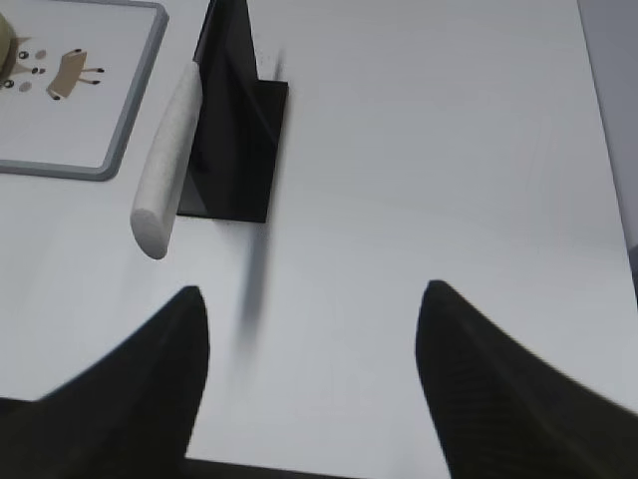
Question: What's the distance between the point at [271, 27] and the point at [44, 202]? Answer in m. Round it. Just the number.
Answer: 0.28

Question: So how far away from us is the point at [396, 244] in this picture? Answer in m. Round it. Just the number.
Answer: 0.41

Question: How much distance separates the camera from the point at [110, 411]? Answer in m. Round it. Just the number.
Answer: 0.07

Question: Depth estimate for the point at [273, 112], please. Answer in m. Round it. Just the number.
Answer: 0.47

Question: Checking: how far is the point at [96, 63] from my camera right now? Answer in m. Round it. Just the number.
Answer: 0.50

Question: Estimate, in the real 3D scene, the distance from the point at [96, 63] to the point at [273, 112]. Answer in m. Round it. Just the number.
Answer: 0.19

Question: how far apart the point at [396, 244] and the point at [110, 411]
Answer in m. Round it. Just the number.
Answer: 0.36

Question: From where this photo was taken, how far away is the point at [60, 159]? Answer in m. Round it. Just the number.
Answer: 0.44

